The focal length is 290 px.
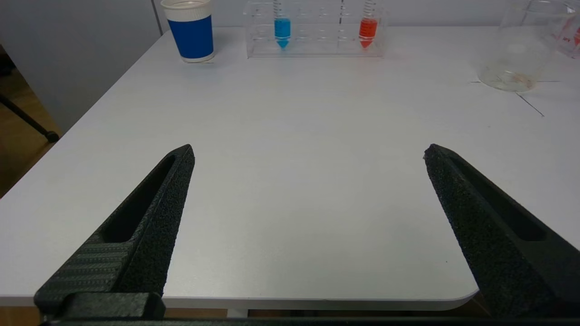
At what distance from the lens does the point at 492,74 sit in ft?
1.415

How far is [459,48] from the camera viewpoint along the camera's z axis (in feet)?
1.777

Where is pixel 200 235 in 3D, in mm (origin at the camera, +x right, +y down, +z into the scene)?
(-73, 63, 248)

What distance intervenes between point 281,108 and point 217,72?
161 mm

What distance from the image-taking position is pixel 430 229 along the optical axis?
0.810ft

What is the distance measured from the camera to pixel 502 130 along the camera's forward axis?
0.348 meters

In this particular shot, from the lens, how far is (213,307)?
0.698 feet

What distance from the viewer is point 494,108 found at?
15.15 inches

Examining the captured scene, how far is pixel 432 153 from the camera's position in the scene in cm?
11.4

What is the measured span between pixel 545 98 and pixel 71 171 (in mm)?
604

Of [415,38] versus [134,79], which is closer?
[134,79]

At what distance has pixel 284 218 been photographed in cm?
25.9

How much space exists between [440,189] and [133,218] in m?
0.103

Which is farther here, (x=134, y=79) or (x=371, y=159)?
(x=134, y=79)

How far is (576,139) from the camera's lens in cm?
33.3

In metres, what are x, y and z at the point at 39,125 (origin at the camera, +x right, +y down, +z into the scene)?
(-1.544, -0.223, 1.805)

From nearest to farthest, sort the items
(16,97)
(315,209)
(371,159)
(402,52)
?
1. (315,209)
2. (371,159)
3. (402,52)
4. (16,97)

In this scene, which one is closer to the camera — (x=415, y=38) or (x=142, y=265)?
(x=142, y=265)

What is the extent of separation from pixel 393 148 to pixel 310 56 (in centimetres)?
27.4

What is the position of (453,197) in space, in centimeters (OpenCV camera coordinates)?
(5.6, 1.2, 9.8)

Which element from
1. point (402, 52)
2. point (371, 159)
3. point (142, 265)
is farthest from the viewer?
point (402, 52)

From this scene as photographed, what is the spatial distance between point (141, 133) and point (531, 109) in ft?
1.646
